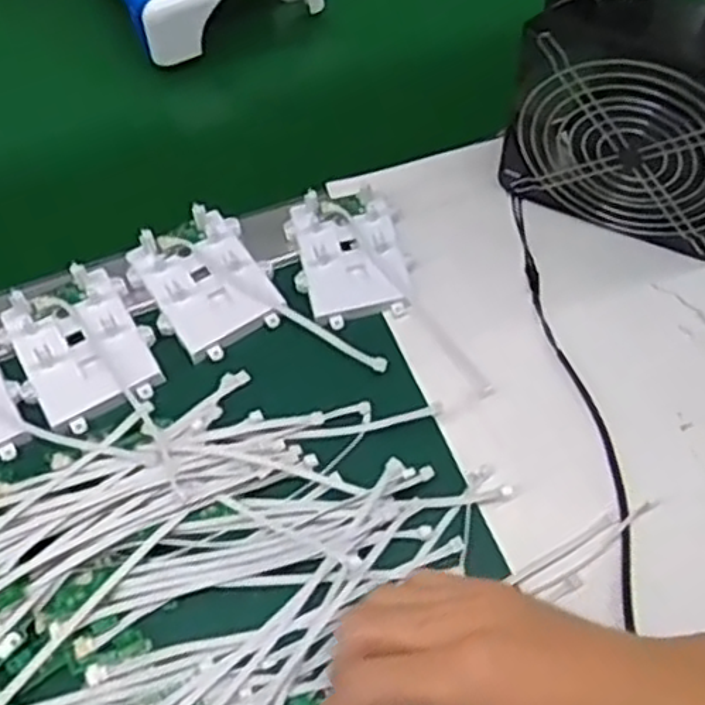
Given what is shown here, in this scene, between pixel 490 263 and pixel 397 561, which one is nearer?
pixel 397 561

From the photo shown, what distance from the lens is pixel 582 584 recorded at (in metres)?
0.432

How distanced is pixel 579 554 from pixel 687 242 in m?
0.204

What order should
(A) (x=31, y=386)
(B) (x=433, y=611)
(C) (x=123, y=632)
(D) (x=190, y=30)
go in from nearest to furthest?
(B) (x=433, y=611) → (C) (x=123, y=632) → (A) (x=31, y=386) → (D) (x=190, y=30)

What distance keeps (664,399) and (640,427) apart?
0.077ft

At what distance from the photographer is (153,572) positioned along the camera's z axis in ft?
1.447

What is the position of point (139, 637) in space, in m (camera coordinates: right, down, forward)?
(-0.095, 0.128, 0.433)

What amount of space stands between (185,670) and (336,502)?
9.8cm

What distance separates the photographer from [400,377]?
49.0 centimetres

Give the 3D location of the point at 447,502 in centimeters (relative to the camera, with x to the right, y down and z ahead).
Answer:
(4.9, 7.5, 45.3)

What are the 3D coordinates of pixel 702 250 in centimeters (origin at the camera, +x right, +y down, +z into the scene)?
(21.7, -6.2, 51.5)

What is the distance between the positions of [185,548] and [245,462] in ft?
0.157

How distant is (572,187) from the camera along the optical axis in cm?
52.1

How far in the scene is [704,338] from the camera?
0.500 m

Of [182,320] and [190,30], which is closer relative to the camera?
[182,320]

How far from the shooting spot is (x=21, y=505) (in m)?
0.454

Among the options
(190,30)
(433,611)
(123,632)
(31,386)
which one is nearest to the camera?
(433,611)

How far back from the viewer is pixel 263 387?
494mm

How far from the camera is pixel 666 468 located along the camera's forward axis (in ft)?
1.513

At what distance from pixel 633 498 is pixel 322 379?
7.05 inches

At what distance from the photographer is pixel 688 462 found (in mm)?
461

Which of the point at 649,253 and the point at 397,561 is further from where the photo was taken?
the point at 649,253

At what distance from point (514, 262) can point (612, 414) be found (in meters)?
0.114
